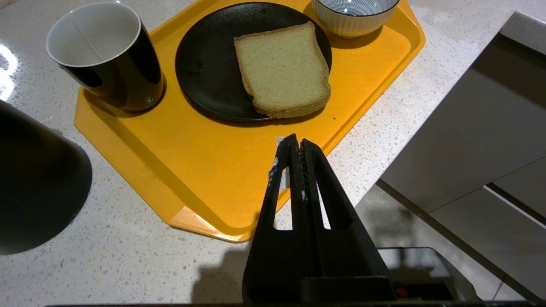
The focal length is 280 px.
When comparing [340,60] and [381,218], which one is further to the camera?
[381,218]

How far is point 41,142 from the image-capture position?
0.832 ft

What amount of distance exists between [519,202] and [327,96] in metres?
0.698

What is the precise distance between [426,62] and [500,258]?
2.907ft

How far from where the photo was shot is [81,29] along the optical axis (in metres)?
0.296

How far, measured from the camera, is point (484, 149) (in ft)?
2.150

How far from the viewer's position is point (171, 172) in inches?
12.28

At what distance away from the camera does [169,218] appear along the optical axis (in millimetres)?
263

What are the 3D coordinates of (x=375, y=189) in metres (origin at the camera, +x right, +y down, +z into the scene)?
(0.438, 0.144, 1.175)

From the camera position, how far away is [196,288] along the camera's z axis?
0.859ft

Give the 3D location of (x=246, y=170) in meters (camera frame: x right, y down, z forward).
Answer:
(-0.028, 0.017, 0.311)

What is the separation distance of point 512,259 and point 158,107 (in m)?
1.103

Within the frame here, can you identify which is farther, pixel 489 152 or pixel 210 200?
pixel 489 152

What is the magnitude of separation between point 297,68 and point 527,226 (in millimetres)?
802

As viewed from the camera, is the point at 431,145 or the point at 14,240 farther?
the point at 431,145

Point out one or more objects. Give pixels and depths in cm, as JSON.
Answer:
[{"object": "round matte black plate", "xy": [204, 64], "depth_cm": 36.6}]

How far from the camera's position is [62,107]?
0.355 meters

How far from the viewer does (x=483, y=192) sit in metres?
0.751
